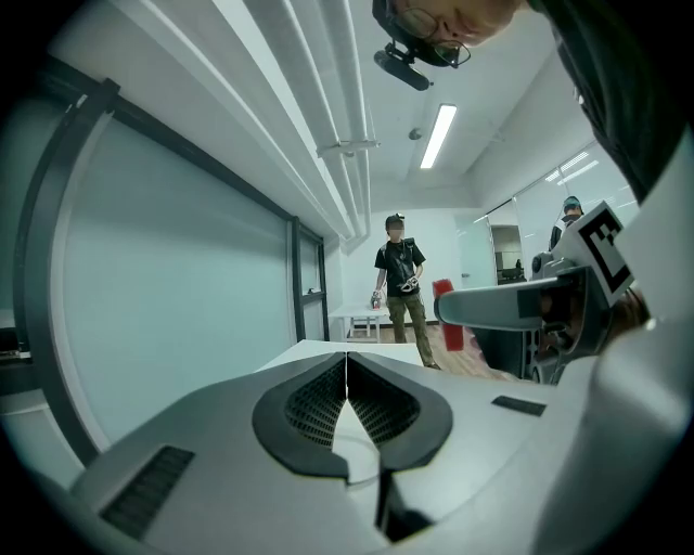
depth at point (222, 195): 79 centimetres.
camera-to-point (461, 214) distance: 318 centimetres.
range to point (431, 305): 321 centimetres.
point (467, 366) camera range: 161 centimetres.
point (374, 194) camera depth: 358 centimetres.
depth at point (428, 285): 324 centimetres.
